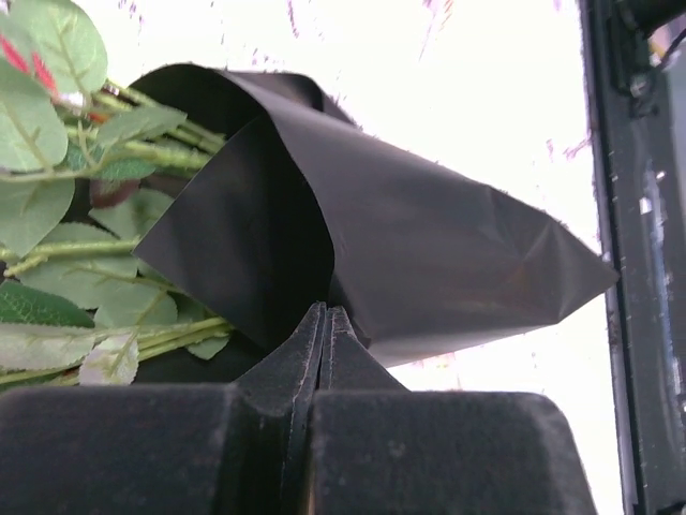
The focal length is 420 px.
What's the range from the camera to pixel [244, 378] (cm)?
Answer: 8.6
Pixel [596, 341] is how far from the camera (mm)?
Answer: 364
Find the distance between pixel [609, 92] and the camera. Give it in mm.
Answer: 427
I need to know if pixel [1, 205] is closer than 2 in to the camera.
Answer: No.
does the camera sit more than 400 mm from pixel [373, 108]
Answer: No.
